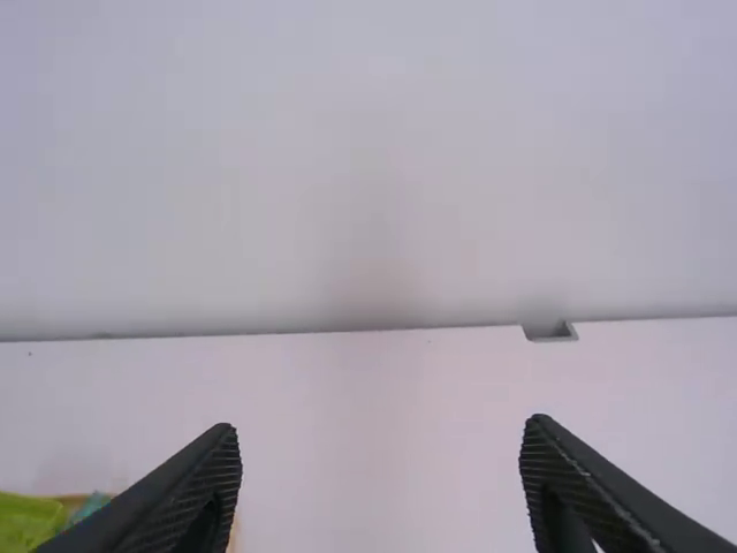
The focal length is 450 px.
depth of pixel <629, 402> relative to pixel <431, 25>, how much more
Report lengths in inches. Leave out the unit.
4.4
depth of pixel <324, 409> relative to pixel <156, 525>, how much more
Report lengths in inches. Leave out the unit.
16.6
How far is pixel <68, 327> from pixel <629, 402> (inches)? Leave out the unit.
26.9
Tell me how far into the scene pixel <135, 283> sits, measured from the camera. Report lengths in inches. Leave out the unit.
21.1
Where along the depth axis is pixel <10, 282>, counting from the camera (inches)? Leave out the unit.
20.7
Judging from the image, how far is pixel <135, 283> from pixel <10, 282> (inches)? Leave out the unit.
5.6
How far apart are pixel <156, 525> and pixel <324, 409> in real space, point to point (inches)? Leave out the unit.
17.1
